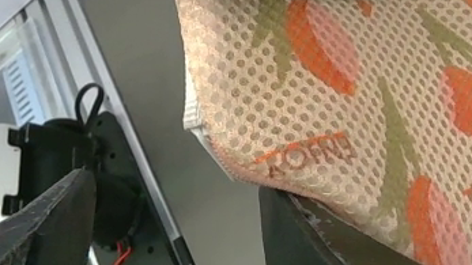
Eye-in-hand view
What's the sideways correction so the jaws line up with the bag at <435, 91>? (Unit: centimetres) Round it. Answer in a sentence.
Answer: Laterally, the bag at <435, 91> lies away from the gripper tips by 7 cm right.
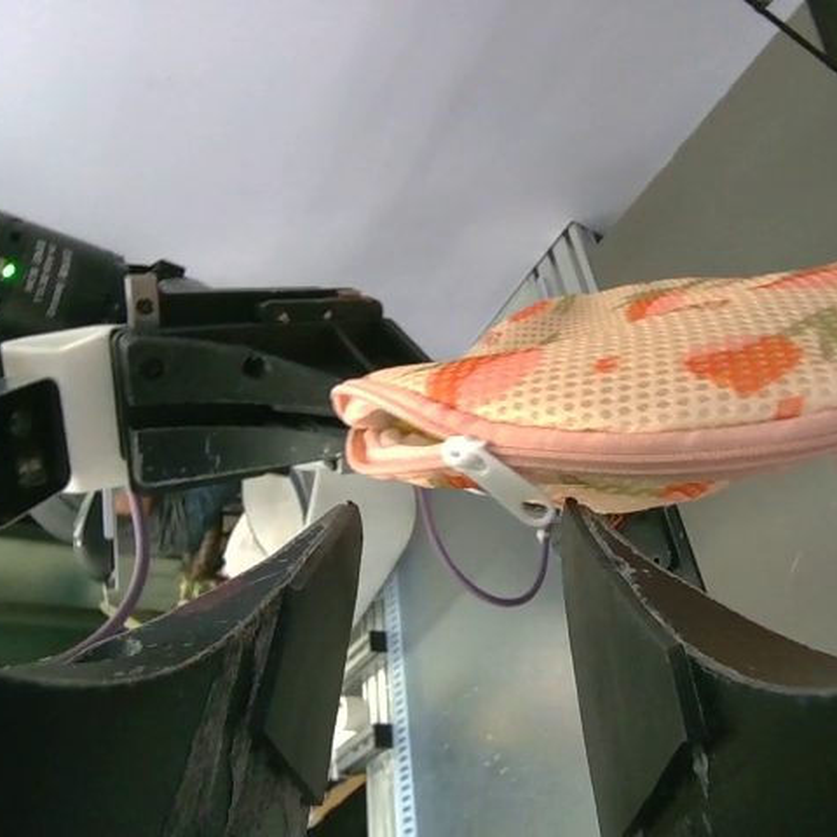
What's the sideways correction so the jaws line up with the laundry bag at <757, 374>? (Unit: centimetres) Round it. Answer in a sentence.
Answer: Laterally, the laundry bag at <757, 374> lies away from the gripper tips by 6 cm right.
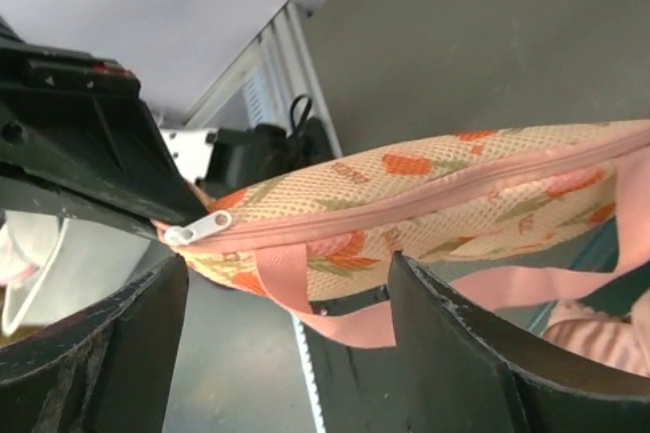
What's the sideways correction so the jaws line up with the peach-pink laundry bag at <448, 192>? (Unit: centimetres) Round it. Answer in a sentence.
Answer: Laterally, the peach-pink laundry bag at <448, 192> lies away from the gripper tips by 6 cm right.
